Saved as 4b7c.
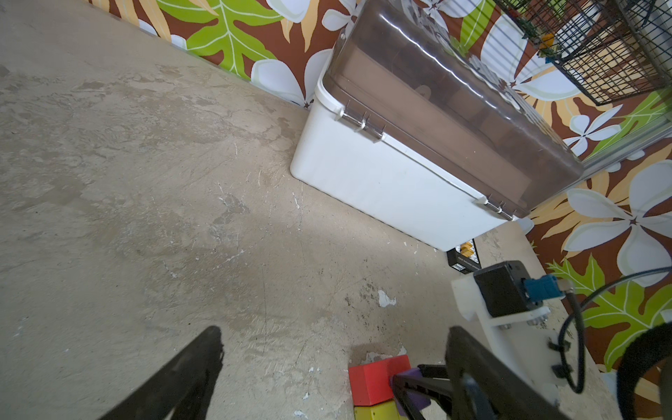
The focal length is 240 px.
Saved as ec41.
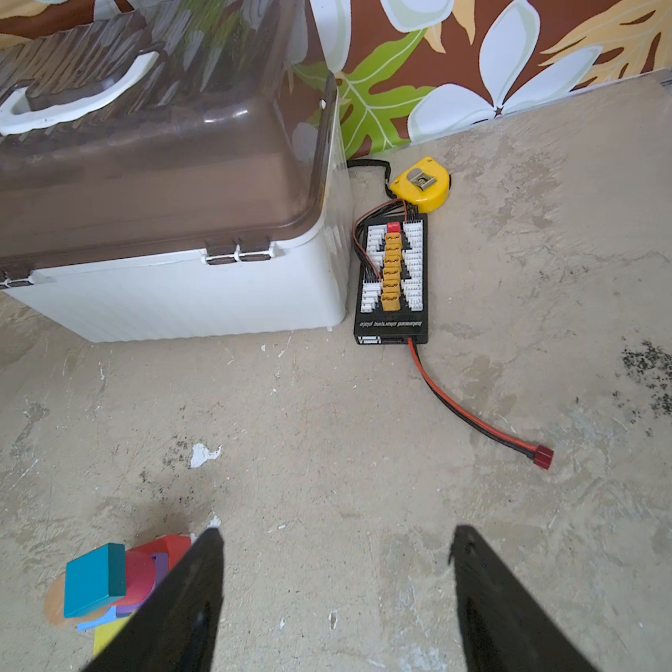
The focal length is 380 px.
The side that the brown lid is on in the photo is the left.
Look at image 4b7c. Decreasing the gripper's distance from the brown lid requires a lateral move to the right.
